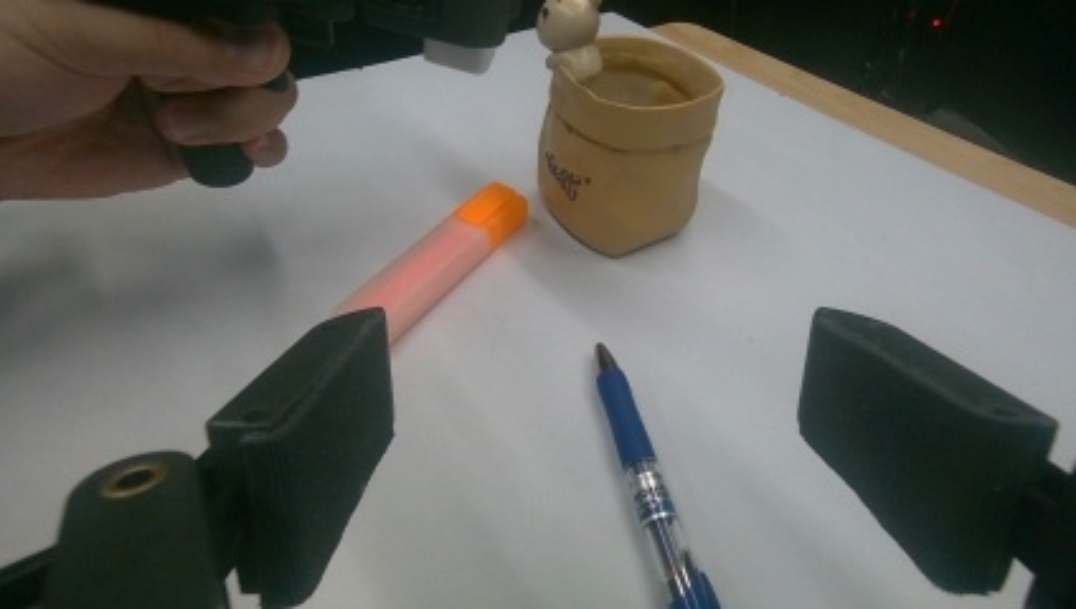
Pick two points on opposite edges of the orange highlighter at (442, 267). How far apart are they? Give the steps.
Real size ≈ 2.6 cm
Opposite edges: (420, 242), (457, 284)
Apparent size = √((457 − 420)² + (284 − 242)²) = 56 px
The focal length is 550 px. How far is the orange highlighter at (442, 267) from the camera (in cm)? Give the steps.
Distance = focal length × real size / apparent size = 550 × 2.6 / 56 = 25.5 cm
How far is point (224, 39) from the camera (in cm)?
15.0
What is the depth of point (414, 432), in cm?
19.8
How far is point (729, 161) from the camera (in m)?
0.342
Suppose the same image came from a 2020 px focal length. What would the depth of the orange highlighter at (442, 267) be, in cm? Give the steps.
Distance = focal length × real size / apparent size = 2020 × 2.6 / 56 = 93.8 cm
